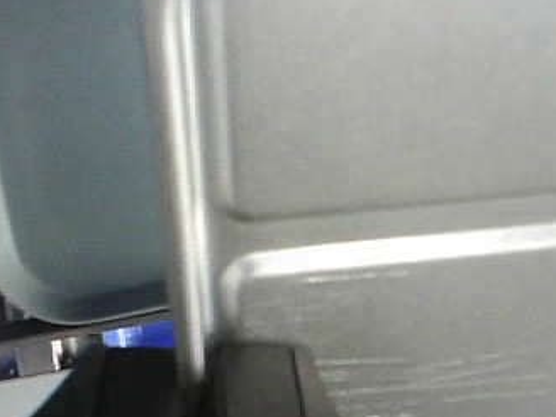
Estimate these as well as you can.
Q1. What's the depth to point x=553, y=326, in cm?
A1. 13.9 centimetres

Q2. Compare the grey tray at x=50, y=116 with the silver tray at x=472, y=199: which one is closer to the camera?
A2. the silver tray

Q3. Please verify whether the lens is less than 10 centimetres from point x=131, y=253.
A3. nope

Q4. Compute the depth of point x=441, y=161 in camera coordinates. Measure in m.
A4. 0.125 metres

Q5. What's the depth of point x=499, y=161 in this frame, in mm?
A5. 126 millimetres

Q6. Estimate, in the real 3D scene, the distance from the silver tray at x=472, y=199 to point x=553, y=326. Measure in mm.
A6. 28 millimetres

